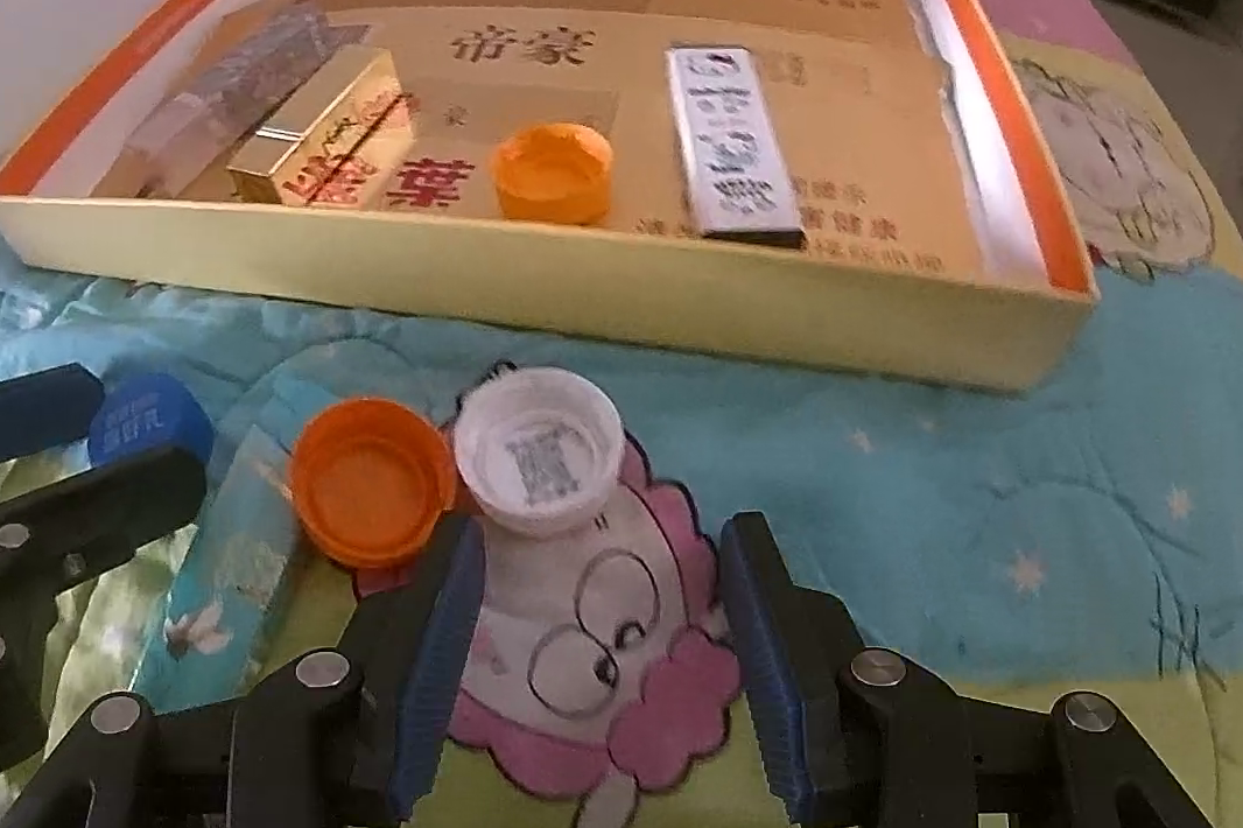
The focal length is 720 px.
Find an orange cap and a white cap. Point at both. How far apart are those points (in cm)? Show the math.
Orange cap: at (371, 474), depth: about 12.3 cm
White cap: at (539, 437), depth: about 13.7 cm
Gap across the image: about 3.0 cm
Depth gap = 13.7 - 12.3 = 1.4 cm
Distance = sqrt(gap across the image^2 + depth gap^2) = sqrt(3.0^2 + 1.4^2) = 3.3 cm
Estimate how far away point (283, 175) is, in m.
0.173
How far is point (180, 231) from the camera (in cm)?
14.8
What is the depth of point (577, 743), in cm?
10.6
